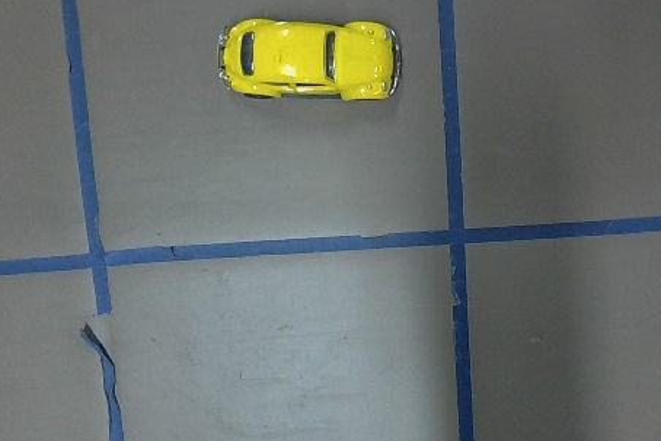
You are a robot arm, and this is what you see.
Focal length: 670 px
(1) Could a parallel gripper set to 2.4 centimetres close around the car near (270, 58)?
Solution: Nope.
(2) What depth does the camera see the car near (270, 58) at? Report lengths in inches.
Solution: Depth: 16.3 inches.
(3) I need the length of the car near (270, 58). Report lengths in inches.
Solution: My estimate is 4.5 inches.
